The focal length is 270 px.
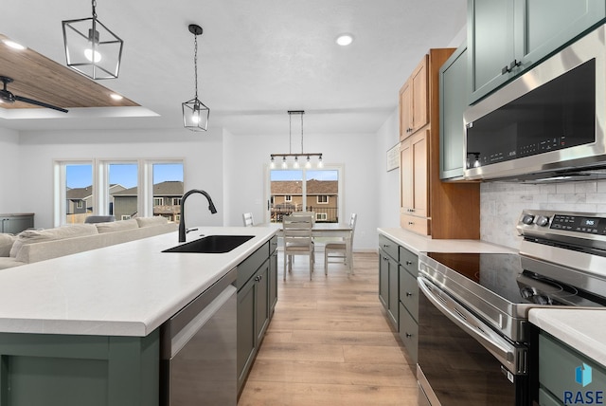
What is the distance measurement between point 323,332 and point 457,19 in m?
2.89

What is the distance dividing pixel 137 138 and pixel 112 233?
11.5ft

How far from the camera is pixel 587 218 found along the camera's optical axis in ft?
3.84

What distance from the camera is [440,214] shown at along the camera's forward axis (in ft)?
7.06

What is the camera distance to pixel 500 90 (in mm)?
1374

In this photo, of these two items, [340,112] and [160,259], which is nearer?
[160,259]

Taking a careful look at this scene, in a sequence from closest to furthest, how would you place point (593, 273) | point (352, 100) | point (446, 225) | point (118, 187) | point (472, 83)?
point (593, 273), point (472, 83), point (446, 225), point (352, 100), point (118, 187)

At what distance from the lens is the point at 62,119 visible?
5.09 meters

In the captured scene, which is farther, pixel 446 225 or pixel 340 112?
pixel 340 112

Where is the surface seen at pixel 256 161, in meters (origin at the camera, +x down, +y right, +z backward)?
(-0.94, -1.07, -6.27)

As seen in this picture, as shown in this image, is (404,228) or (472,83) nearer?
(472,83)

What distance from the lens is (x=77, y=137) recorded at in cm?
587

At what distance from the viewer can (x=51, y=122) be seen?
17.6 ft

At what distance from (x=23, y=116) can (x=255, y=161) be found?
14.2 feet

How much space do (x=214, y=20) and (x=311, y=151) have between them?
4072 millimetres

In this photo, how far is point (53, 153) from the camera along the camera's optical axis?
591cm

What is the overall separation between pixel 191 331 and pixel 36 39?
3.31m

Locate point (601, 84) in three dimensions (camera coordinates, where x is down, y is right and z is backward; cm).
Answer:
(-38, 96, -88)

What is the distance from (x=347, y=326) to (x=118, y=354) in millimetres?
2217

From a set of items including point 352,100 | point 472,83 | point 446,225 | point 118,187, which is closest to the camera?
point 472,83

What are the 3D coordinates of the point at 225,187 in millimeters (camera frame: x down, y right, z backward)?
(-330, -1632, -5812)

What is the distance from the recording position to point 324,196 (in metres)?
6.41

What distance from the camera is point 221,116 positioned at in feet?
15.9
